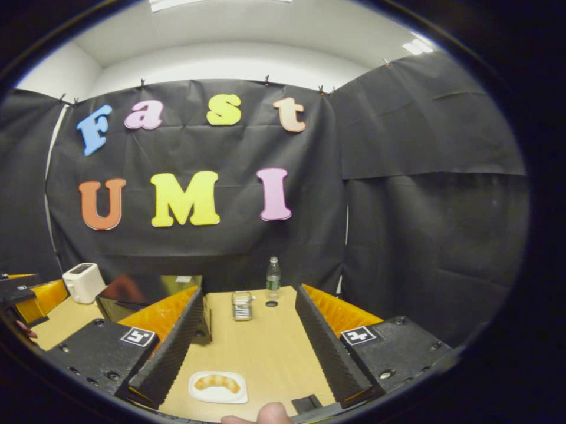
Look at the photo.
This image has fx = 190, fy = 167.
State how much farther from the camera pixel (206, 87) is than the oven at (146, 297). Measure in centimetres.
48.8
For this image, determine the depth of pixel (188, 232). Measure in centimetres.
84.2
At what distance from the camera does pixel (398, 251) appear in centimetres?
78.7
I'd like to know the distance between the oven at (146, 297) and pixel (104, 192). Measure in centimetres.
69.3
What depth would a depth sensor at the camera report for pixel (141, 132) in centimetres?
71.8
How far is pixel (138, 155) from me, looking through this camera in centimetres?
72.4
